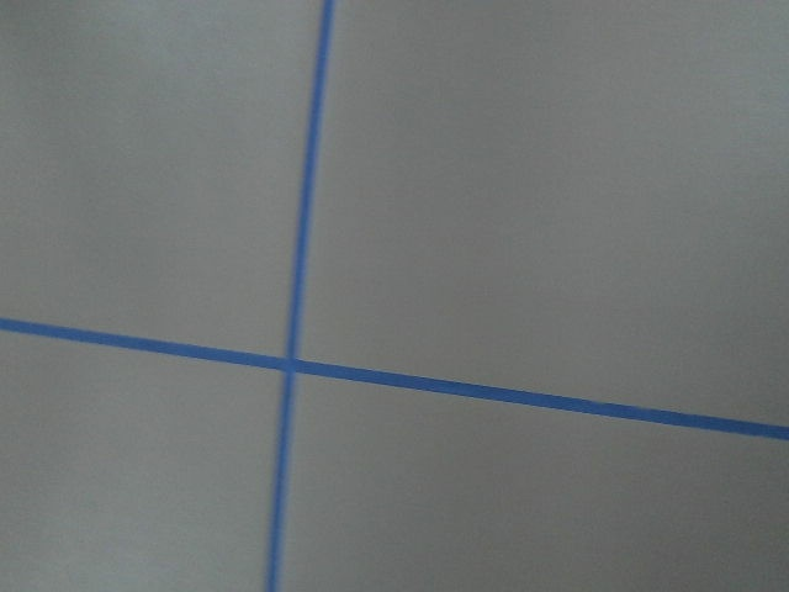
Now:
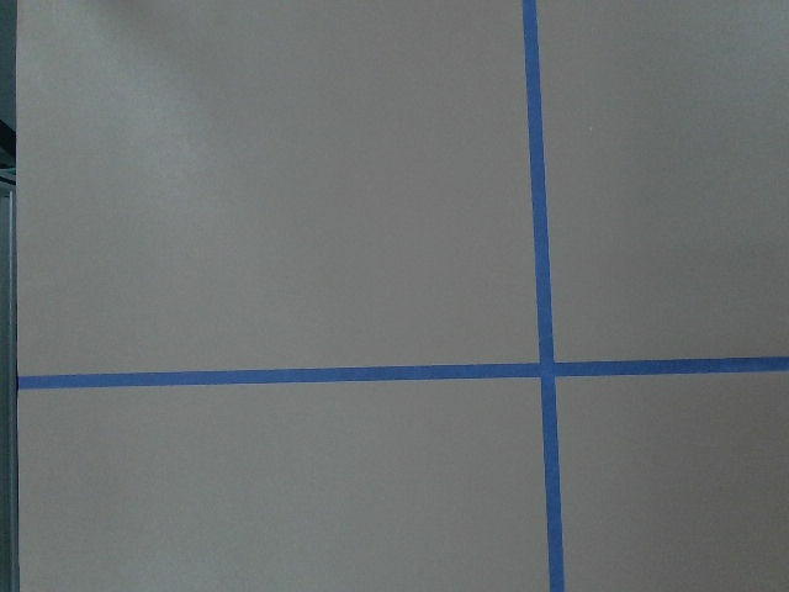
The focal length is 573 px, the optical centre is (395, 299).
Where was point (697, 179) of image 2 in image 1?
[488, 227]
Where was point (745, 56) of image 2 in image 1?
[543, 120]
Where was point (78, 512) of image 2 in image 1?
out of view
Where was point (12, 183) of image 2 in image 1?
out of view
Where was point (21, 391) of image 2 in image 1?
out of view
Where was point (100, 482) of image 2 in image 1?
out of view
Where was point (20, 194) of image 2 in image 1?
out of view
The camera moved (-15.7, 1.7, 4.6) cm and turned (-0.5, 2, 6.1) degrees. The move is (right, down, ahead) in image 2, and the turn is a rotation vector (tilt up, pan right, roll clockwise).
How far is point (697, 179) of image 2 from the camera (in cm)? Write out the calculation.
Same point in image 1: (488, 227)
Lens distortion: small
Corrected for the turn = (488, 227) rotated by (0.5, -2, -6.1) degrees = (459, 214)
Shift in x = 459 - 697 = -238 px
Pixels from centre = 459 - 395 = 64 px
Depth = (focal length * move right - pixels from centre * move ahead) / shift = (573 * (-15.7) - 64 * 4.6) / (-238) = (-8996.1 - 294.4) / (-238) = -9290.5 / (-238) = 39.0 cm
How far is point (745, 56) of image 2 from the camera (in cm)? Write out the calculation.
Same point in image 1: (543, 120)
Lens distortion: small
Corrected for the turn = (543, 120) rotated by (0.5, -2, -6.1) degrees = (502, 102)
Shift in x = 502 - 745 = -243 px
Pixels from centre = 502 - 395 = 107 px
Depth = (focal length * move right - pixels from centre * move ahead) / shift = (573 * (-15.7) - 107 * 4.6) / (-243) = (-8996.1 - 492.2) / (-243) = -9488.3 / (-243) = 39.0 cm
